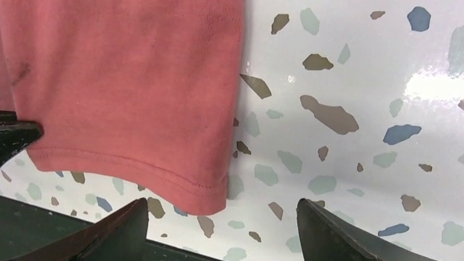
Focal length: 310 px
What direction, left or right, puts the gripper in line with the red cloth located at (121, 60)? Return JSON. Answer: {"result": "left"}
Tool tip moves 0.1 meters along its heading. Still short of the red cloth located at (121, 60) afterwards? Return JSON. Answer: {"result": false}
